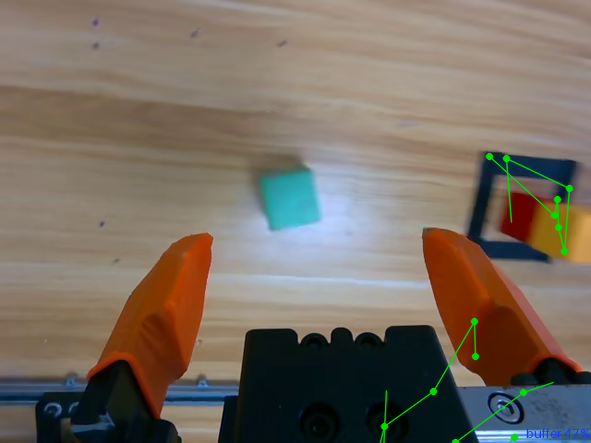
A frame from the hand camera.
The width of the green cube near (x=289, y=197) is 4.2 cm.
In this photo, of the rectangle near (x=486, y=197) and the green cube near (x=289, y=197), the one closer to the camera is the green cube.
